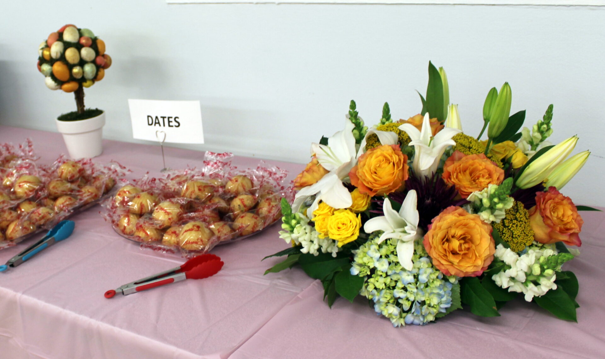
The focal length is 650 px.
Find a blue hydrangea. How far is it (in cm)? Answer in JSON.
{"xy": [401, 283], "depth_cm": 96.6}
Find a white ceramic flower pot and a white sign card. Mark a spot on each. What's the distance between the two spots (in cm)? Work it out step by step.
White ceramic flower pot: at (83, 136), depth ≈ 173.5 cm
White sign card: at (167, 120), depth ≈ 159.8 cm
Offset across the image ≈ 25.4 cm
Depth offset = 173.5 - 159.8 = 13.7 cm
Straight-line distance = sqrt(offset across the image^2 + depth offset^2) = sqrt(25.4^2 + 13.7^2) = 28.9 cm
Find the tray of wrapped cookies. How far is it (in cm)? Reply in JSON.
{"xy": [198, 206], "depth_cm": 127.0}
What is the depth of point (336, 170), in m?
1.012
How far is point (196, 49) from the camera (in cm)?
178.7
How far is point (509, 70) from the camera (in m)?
1.431
